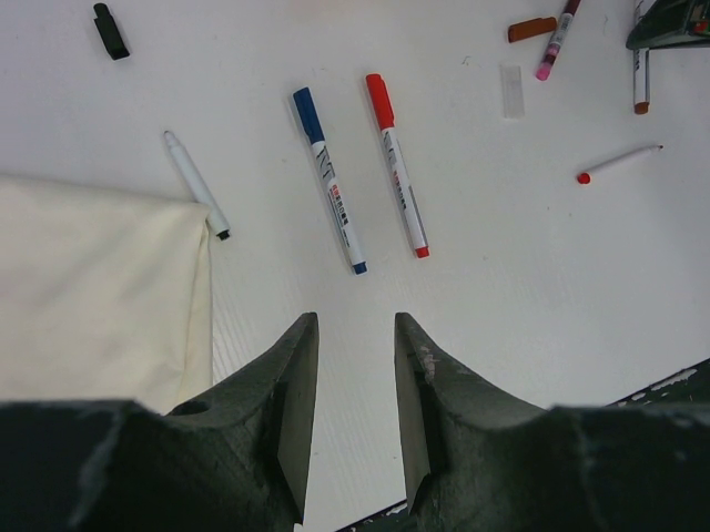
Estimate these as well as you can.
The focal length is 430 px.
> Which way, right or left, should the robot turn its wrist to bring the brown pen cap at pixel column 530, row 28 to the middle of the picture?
Right
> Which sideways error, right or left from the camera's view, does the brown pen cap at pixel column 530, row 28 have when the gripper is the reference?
Right
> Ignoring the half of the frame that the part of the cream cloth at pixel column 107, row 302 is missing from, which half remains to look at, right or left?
Left
